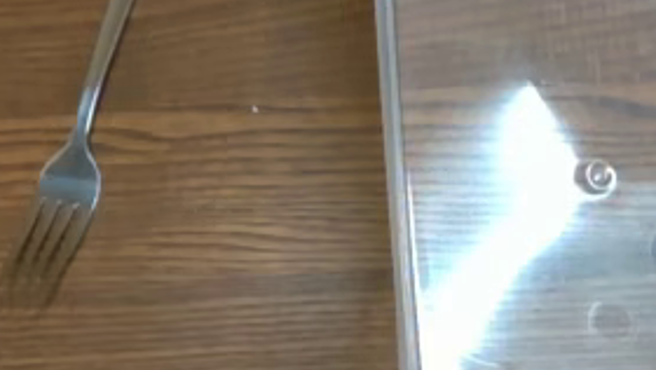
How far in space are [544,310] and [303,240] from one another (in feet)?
0.324

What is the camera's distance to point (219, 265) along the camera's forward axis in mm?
299

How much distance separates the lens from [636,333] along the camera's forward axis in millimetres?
288

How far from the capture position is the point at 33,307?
0.972 feet

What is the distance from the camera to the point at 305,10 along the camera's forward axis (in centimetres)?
32.7

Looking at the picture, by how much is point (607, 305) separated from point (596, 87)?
0.299ft

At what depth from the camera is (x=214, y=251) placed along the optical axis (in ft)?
0.986

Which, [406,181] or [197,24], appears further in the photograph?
[197,24]

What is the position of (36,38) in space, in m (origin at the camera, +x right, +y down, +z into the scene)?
(-0.119, -0.059, 0.326)

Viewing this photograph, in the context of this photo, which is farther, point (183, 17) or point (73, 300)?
point (183, 17)

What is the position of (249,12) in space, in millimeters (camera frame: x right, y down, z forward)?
(-32, -71, 327)

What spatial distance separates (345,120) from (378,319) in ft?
0.269

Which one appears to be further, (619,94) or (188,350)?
(619,94)

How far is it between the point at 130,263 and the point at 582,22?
0.211 m

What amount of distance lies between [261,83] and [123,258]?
0.089 m

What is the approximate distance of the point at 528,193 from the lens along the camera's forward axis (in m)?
0.304

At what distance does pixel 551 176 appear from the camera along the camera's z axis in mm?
305

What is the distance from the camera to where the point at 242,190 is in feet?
1.006

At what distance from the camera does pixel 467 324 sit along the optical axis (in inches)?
11.44

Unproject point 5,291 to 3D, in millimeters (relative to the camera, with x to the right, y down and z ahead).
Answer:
(-123, 41, 298)

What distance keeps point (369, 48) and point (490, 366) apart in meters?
0.139
